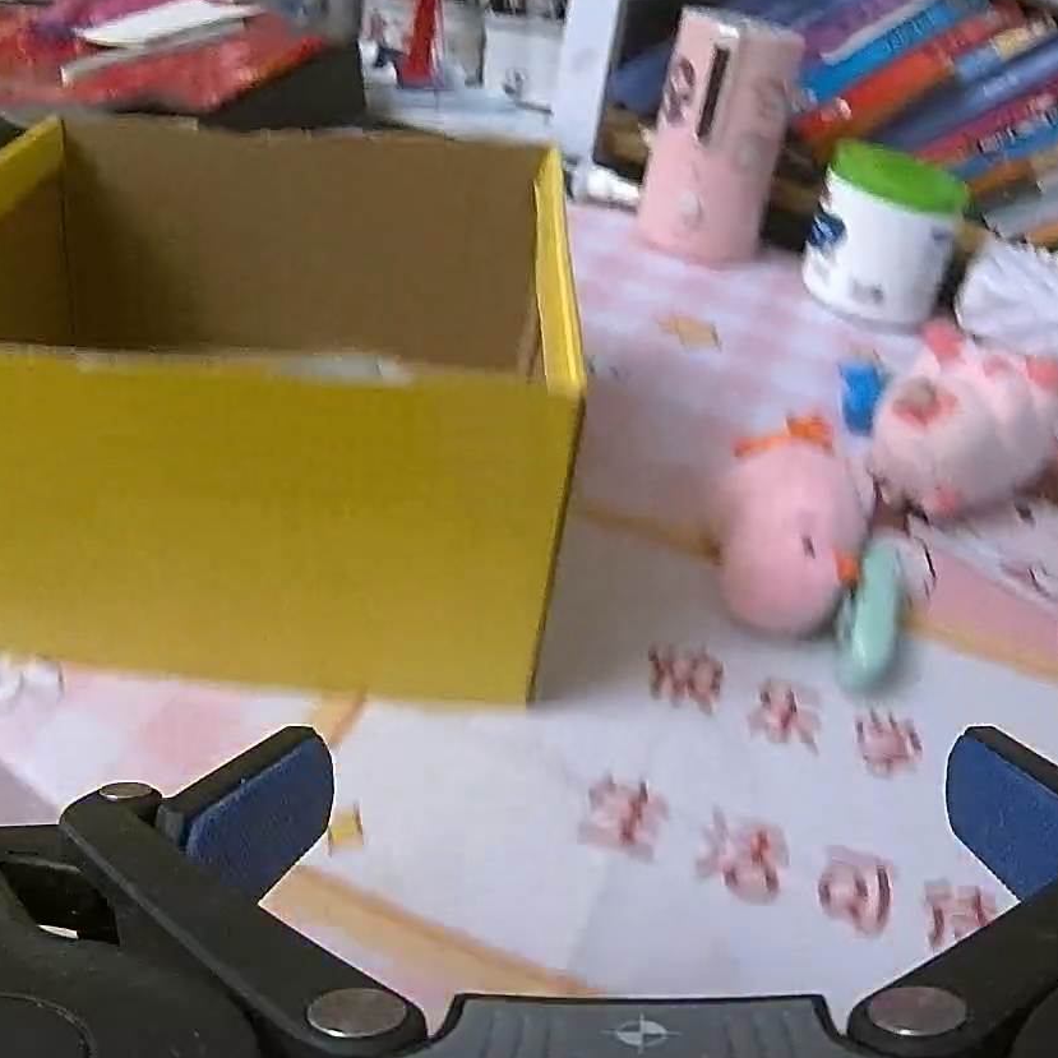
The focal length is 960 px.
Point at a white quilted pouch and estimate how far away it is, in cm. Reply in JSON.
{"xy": [1045, 312], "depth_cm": 56.5}
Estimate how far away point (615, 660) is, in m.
0.322
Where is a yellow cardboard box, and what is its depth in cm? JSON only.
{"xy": [198, 502], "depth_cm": 23.2}
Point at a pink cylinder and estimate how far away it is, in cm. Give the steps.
Pixel: (720, 132)
Edges: (655, 123), (780, 153)
Apparent size = √((780 - 655)² + (153 - 123)²) = 129 px
Physical size ≈ 8.3 cm
Depth = focal length × physical size / apparent size = 960 × 8.3 / 129 = 61.8 cm
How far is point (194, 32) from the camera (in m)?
0.666
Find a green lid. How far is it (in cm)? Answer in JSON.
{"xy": [899, 180], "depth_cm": 54.9}
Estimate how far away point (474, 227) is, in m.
0.405
